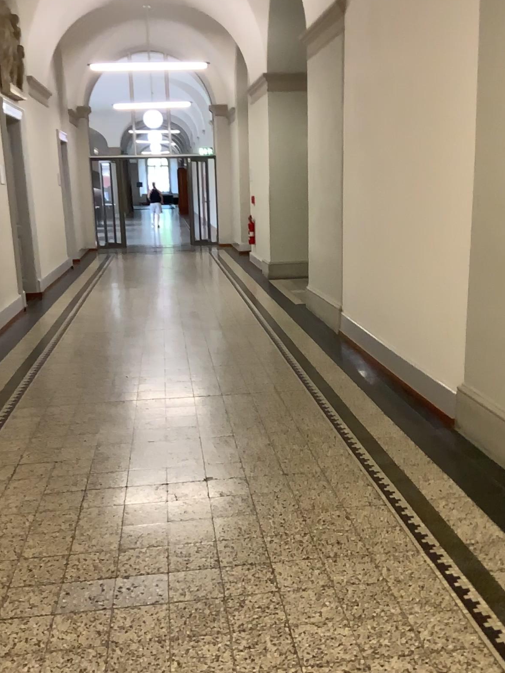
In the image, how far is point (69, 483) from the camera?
346 centimetres

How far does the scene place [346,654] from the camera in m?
2.18

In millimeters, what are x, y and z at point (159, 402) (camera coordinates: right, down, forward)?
(-636, 453, 4700)

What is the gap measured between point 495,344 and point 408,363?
49.3 inches

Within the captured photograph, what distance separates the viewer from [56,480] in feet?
11.5

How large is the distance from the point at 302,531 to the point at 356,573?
379 millimetres

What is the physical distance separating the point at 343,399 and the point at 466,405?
975 mm

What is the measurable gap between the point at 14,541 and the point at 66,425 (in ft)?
4.68

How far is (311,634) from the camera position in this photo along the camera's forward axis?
227 centimetres

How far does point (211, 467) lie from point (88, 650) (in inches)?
58.2

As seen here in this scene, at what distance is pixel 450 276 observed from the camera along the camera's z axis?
4.12 metres

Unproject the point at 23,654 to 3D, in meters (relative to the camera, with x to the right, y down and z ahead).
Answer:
(-0.74, 1.02, 2.22)

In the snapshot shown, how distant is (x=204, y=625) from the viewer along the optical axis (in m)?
2.34

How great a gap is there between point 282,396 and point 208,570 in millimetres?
2223

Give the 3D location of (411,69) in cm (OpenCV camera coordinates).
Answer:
(106, -177, 454)

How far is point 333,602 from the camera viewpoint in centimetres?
244

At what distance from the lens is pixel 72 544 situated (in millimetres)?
2870

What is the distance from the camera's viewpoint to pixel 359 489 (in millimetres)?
3328
